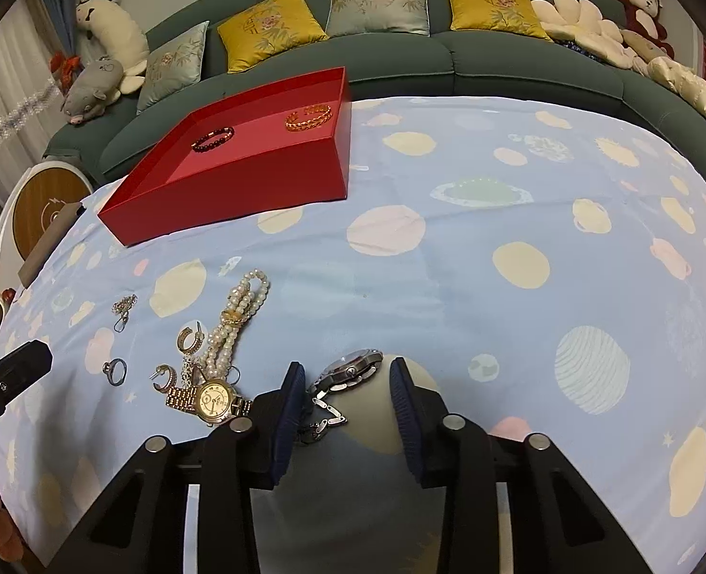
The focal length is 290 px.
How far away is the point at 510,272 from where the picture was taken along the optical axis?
0.143 m

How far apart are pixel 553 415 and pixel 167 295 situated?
0.240m

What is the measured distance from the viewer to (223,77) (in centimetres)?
83.4

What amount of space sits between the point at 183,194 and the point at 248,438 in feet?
0.635

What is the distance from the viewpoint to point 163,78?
865mm

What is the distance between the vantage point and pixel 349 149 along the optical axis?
0.781 ft

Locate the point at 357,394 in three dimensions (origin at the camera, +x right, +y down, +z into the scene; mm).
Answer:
(2, 47, 122)

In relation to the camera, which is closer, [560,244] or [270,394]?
[270,394]

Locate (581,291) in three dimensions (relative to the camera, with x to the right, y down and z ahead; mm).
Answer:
(127, 2, 127)

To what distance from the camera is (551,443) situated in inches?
2.42

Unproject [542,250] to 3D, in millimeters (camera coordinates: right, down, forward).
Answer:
(112, -22, 147)

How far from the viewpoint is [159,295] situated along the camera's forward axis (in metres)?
0.183

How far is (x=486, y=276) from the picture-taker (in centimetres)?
14.5

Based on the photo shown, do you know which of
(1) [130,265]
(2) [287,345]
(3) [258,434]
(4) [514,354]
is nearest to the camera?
(3) [258,434]

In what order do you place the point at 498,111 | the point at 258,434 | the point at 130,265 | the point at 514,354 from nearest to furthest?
1. the point at 258,434
2. the point at 514,354
3. the point at 130,265
4. the point at 498,111

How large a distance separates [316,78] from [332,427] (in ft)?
1.274

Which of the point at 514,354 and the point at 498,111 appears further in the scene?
the point at 498,111

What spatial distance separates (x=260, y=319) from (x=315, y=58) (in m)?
0.896

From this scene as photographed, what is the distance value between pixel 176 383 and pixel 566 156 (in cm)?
35.4

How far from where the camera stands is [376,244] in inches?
6.76

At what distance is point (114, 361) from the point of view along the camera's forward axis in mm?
155

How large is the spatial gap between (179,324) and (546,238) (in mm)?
236
